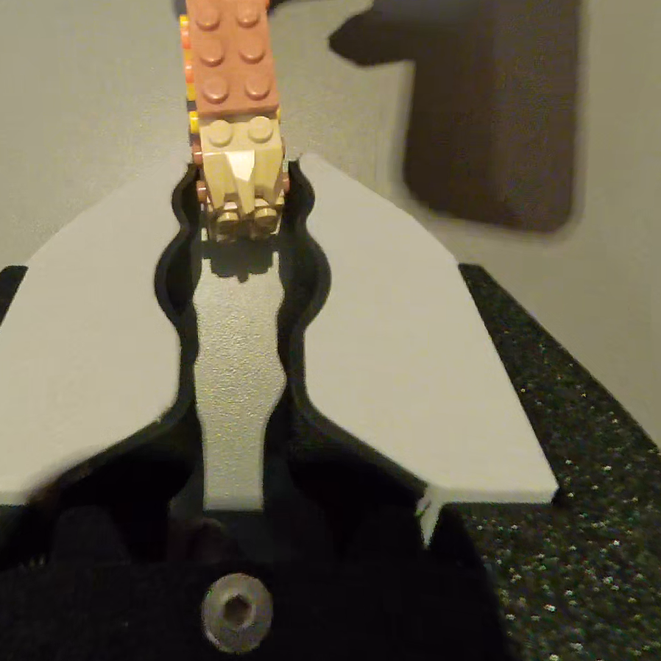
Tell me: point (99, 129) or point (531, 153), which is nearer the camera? point (99, 129)
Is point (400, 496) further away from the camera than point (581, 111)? no
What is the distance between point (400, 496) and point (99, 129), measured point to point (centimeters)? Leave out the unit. 12.2
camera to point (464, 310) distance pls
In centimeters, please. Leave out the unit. 9.1
